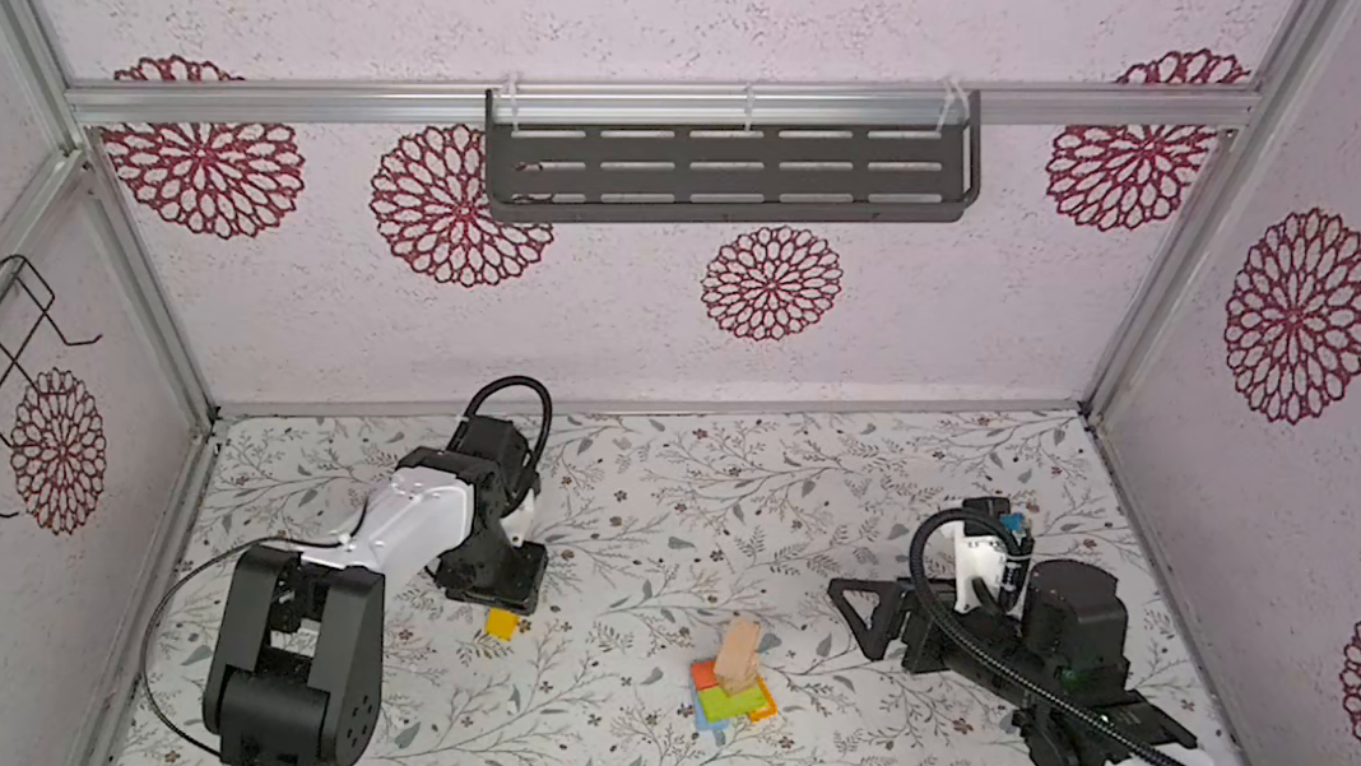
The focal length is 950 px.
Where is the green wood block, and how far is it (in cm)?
(719, 705), 94.7 cm
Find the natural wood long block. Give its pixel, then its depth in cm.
(737, 662), 89.0 cm
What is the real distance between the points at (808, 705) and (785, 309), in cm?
49.8
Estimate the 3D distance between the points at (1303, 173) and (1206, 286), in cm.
16.8
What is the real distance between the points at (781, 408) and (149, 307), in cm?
79.5
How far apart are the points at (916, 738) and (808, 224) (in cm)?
58.6
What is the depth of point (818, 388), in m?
1.279
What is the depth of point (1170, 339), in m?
1.151
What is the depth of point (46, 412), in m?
0.949
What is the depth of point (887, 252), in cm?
111.9
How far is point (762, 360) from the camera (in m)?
1.250
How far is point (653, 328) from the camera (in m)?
1.203
